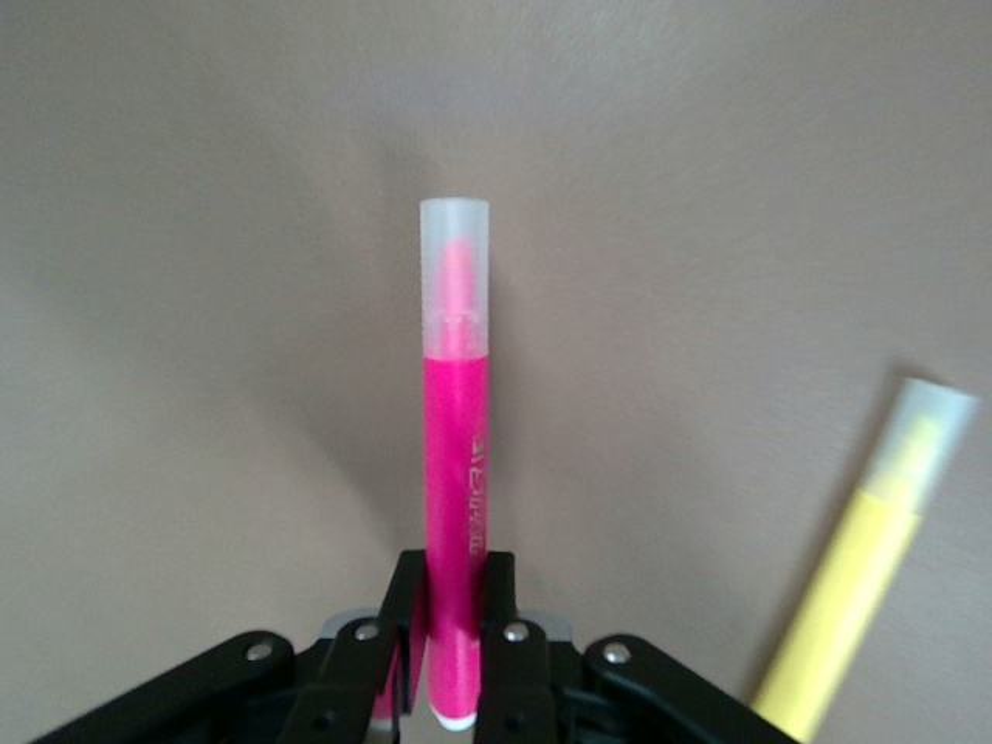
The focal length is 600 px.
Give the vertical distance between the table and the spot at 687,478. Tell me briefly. It's 0.0 centimeters up.
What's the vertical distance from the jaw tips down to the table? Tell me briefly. The tips are 2.1 centimeters up.
